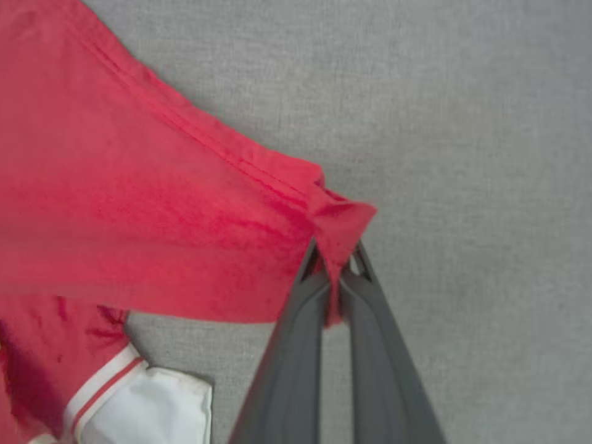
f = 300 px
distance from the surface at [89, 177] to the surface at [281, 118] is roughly 11.2 cm
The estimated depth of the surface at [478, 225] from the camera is 17.3 cm.
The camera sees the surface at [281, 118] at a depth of 17.5 cm.
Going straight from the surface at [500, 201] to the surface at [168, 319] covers 21.4 cm.
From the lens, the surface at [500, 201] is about 17.3 cm away.
